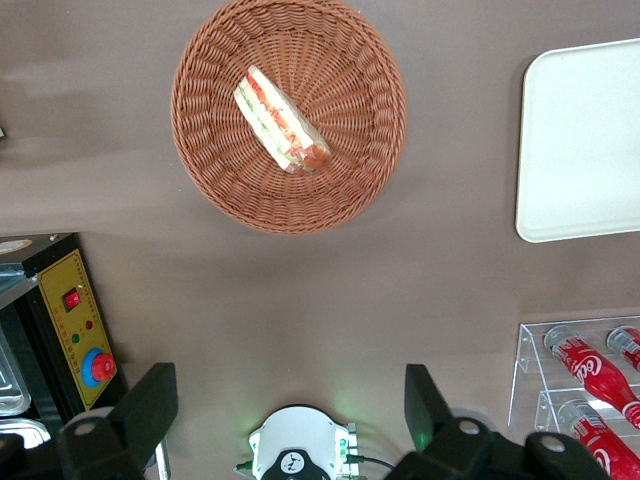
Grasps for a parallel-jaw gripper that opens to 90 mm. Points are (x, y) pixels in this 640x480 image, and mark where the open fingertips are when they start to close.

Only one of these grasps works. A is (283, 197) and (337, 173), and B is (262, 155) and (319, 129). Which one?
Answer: B

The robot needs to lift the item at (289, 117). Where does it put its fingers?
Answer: [[262, 155], [304, 110]]

